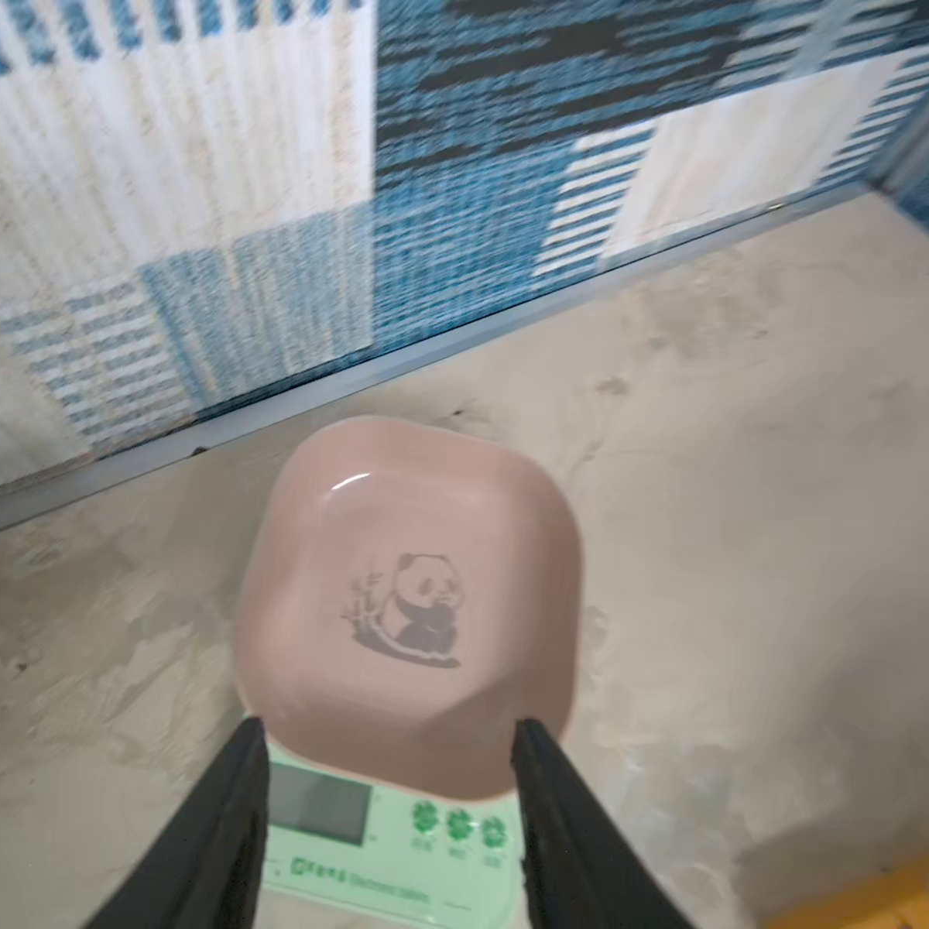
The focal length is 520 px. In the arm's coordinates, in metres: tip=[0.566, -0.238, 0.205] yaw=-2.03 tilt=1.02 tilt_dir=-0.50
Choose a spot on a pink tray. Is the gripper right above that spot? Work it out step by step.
Pink tray: pixel (409, 608)
Where the gripper would land: (378, 769)
Offset right in the picture ≈ 0.015 m
Offset up in the picture ≈ 0.065 m
Picture right, in the arm's axes = (cos(yaw), sin(yaw)) = (cos(-2.03), sin(-2.03)) = (-0.443, -0.896)
Picture up, in the arm's axes = (-sin(yaw), cos(yaw)) = (0.896, -0.443)
Move = offset right × picture right + offset up × picture up = 0.015 × (-0.443, -0.896) + 0.065 × (0.896, -0.443) = (0.052, -0.042) m
Target = tip + move = (0.566, -0.238) + (0.052, -0.042) = (0.618, -0.280) m
Distance to move = √(0.052² + (-0.042)²) = 0.067 m
Lined up (within 0.02 m)? 0.067 ≥ 0.02, so no
